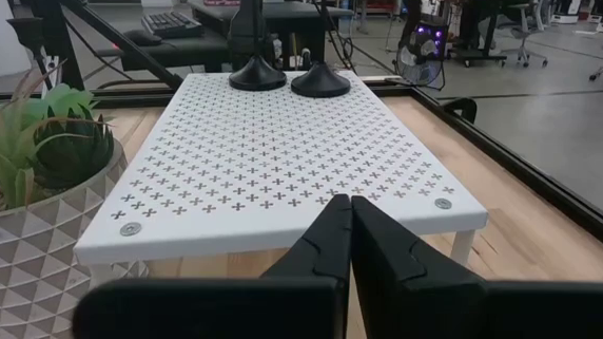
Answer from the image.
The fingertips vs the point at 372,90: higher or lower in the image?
lower
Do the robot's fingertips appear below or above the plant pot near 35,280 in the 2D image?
above
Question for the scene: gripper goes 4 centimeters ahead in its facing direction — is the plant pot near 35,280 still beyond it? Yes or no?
yes
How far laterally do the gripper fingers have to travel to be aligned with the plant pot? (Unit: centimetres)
20.2 to the left
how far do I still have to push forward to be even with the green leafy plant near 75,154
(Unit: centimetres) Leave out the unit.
12.1
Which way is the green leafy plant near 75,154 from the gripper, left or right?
left
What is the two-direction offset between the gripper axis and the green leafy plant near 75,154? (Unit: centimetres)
17.7 to the left, 2.9 down
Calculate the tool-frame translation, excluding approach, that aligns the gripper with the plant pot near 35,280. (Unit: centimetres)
20.2 to the left, 10.7 down
